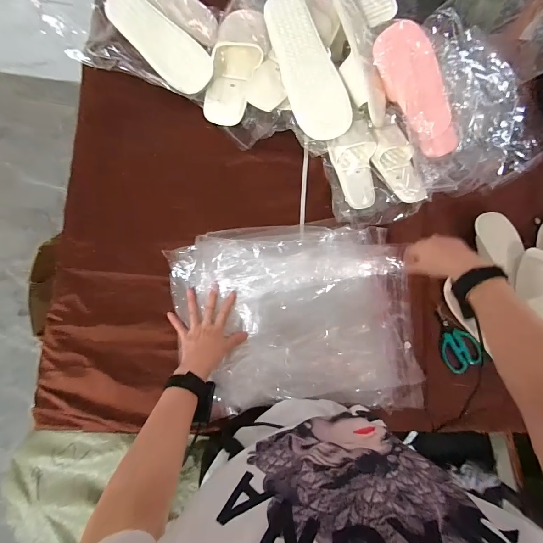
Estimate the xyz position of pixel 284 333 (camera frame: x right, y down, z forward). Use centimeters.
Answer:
(2.6, 12.5, 57.5)

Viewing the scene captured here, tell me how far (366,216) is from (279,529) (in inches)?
22.20

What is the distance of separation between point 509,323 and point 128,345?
0.64 m

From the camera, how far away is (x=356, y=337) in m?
0.57

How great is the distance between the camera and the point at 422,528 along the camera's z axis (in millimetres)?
213

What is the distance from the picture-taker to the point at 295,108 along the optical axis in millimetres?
600

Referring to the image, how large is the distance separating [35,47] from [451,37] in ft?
6.01

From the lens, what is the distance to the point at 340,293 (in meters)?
0.58

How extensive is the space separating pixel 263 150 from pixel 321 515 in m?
0.64

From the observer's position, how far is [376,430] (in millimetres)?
350

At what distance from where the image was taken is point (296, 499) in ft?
0.79

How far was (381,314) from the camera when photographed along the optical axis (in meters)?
0.58

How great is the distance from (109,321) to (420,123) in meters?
0.77

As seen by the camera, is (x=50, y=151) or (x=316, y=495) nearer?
(x=316, y=495)

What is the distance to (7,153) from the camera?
1517 millimetres

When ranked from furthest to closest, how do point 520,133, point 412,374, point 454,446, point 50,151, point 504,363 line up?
1. point 50,151
2. point 454,446
3. point 520,133
4. point 412,374
5. point 504,363

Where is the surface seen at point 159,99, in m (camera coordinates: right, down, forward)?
(-0.242, -0.370, 0.637)

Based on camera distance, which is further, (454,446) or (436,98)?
(454,446)

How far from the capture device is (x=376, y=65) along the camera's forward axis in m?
0.61

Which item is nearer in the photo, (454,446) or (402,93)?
(402,93)

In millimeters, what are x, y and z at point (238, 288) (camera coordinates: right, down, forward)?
(-67, 35, 596)

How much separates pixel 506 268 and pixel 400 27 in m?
0.52

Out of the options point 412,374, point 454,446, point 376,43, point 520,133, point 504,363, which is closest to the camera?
point 504,363
